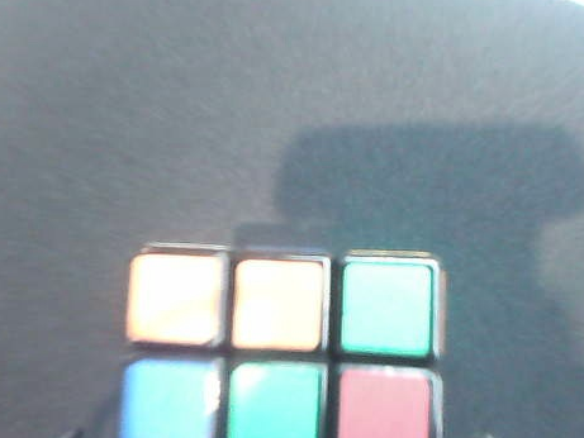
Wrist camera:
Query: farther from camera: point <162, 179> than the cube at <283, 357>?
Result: yes
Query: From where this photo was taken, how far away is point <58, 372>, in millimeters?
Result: 170 millimeters
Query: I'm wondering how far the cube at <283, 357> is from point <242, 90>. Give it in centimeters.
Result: 9.1 centimeters
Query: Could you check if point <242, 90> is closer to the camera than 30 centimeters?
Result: yes
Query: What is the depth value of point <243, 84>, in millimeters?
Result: 168 millimeters
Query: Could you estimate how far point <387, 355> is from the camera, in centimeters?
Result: 9.8 centimeters
